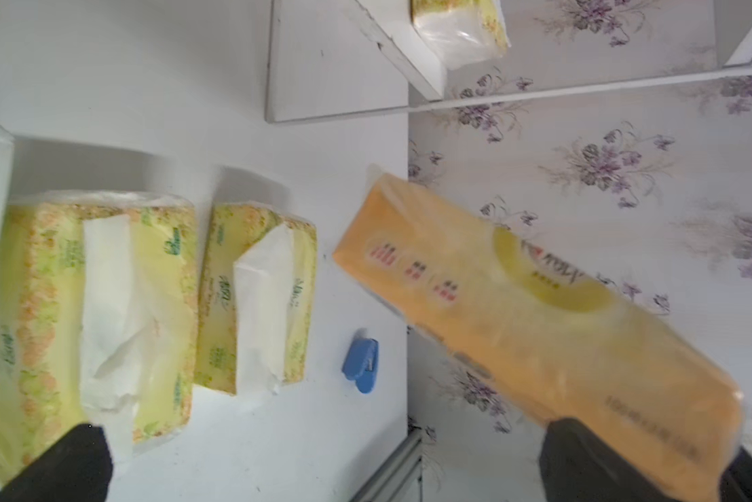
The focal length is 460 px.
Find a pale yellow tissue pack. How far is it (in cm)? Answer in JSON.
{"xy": [575, 354], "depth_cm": 13.1}
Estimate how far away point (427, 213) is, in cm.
15.0
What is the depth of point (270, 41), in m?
0.430
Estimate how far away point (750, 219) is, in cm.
62.3
